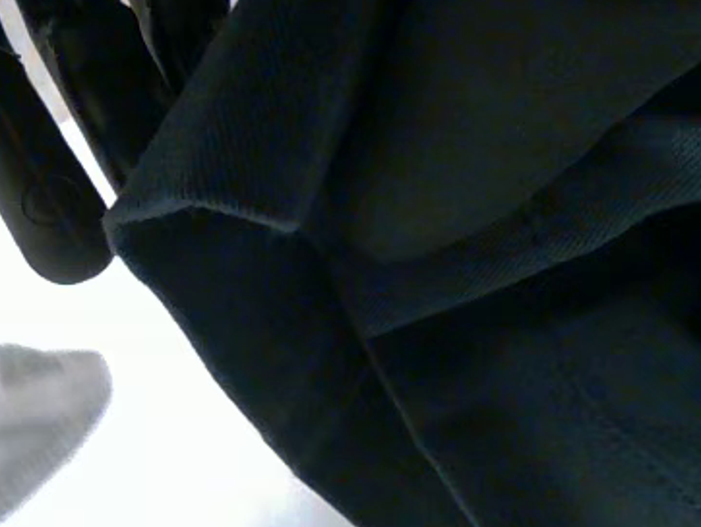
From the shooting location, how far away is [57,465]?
12.47 inches

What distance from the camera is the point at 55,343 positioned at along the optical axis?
1.291 ft

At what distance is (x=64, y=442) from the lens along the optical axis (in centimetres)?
32.0

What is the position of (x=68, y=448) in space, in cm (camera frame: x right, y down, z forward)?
(-12.3, 8.1, 32.0)

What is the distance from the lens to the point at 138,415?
327 millimetres

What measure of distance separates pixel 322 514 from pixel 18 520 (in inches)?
5.47

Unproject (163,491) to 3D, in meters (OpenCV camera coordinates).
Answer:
(-0.073, 0.089, 0.290)

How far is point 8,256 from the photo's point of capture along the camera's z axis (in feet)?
1.625

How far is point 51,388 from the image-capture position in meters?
0.335

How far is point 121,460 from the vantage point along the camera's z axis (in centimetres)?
31.1

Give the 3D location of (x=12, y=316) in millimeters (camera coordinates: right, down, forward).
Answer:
(-200, 32, 432)

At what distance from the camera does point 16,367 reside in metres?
0.346

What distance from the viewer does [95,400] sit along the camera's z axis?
333mm
